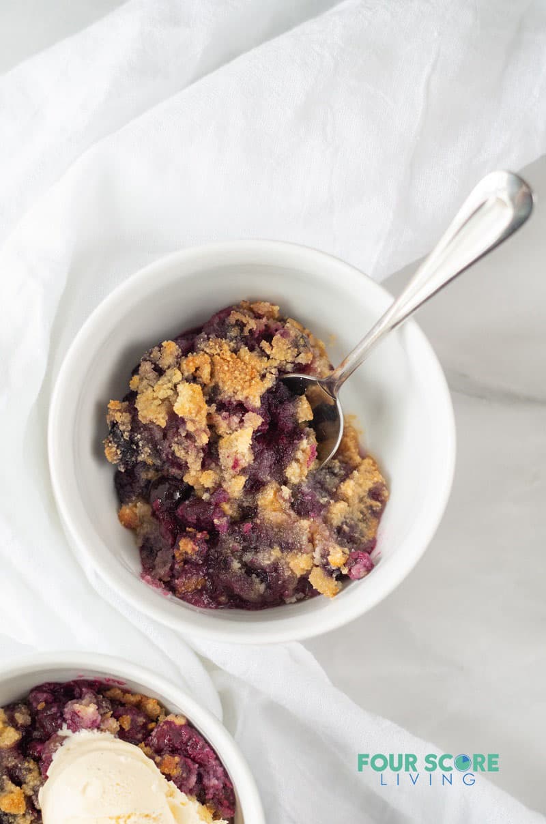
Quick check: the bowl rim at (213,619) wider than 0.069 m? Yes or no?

Yes.

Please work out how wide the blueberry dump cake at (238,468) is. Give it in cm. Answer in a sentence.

The real width of the blueberry dump cake at (238,468) is roughly 8.4 cm.

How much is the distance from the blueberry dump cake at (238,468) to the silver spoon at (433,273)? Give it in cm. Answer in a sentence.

Taking depth into account, the blueberry dump cake at (238,468) and the silver spoon at (433,273) are 7.9 cm apart.

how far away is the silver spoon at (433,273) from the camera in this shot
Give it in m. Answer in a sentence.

In camera coordinates, the silver spoon at (433,273) has a depth of 0.322 m.

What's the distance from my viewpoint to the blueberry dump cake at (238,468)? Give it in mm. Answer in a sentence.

The distance from the camera to the blueberry dump cake at (238,468) is 338 mm.

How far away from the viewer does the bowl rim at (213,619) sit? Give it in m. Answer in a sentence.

Relative to the camera, the bowl rim at (213,619) sits at a depth of 0.335 m.

